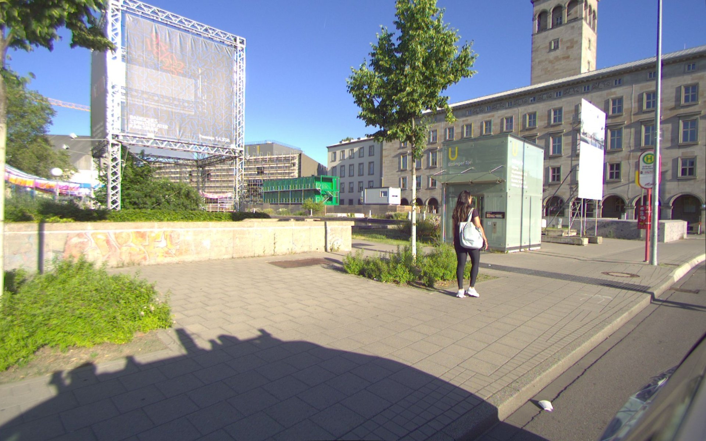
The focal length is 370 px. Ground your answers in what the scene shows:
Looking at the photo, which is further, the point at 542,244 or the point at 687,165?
the point at 687,165

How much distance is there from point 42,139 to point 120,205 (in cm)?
6440

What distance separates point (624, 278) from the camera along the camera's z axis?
8.16m

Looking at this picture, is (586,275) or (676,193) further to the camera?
(676,193)

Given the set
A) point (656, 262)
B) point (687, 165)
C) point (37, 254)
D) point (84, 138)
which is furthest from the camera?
point (687, 165)

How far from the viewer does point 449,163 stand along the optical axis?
1498 cm

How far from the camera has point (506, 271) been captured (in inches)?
349

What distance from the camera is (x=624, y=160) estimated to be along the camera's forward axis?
4702 centimetres

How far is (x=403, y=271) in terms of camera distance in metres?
7.23

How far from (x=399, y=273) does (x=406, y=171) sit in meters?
68.1

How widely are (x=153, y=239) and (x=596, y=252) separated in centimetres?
1507

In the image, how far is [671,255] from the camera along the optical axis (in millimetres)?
12971

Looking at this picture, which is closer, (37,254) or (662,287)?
(37,254)

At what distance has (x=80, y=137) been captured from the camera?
13247 mm

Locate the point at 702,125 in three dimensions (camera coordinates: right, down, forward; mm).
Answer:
(40510, -10011, 41802)

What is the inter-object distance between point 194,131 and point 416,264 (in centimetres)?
1140

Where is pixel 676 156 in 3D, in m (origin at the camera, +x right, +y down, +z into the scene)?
(38.97, -6.88, 43.32)

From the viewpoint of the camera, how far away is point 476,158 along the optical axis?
14.2 m

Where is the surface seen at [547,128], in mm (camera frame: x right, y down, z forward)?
(29458, -12443, 53988)

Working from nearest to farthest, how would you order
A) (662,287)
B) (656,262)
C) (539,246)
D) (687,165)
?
(662,287)
(656,262)
(539,246)
(687,165)

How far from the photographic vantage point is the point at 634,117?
46.3 meters

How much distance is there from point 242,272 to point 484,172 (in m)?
9.75

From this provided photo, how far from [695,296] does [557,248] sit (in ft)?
26.3
